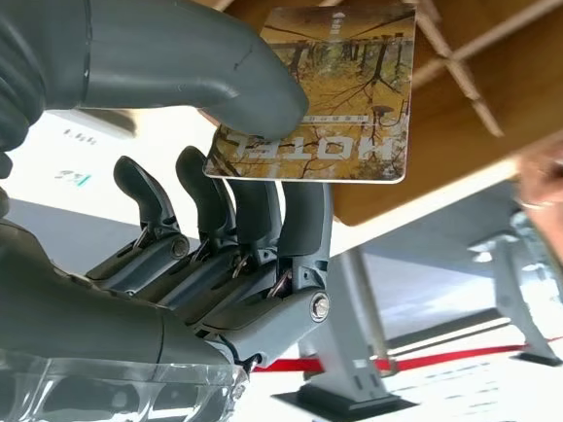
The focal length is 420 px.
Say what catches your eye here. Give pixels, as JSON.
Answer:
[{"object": "room key", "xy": [325, 92]}]

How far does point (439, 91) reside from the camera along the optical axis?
0.753ft

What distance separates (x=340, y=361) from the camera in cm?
140.1

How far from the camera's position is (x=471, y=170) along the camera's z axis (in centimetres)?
20.5

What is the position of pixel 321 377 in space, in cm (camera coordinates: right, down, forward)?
(13.9, 58.1, 144.9)

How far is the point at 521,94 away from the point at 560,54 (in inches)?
0.89

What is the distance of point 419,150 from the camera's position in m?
0.23

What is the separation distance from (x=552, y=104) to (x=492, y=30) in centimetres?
4.9

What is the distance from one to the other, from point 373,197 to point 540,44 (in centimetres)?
11.0

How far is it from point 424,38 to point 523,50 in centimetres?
5.4

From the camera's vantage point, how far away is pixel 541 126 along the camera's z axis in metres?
0.19

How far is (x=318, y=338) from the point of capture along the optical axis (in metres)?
1.48

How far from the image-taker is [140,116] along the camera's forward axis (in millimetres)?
321

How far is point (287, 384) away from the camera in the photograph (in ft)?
4.78

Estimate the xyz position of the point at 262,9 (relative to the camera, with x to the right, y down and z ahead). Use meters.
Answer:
(-0.009, -0.093, 0.194)
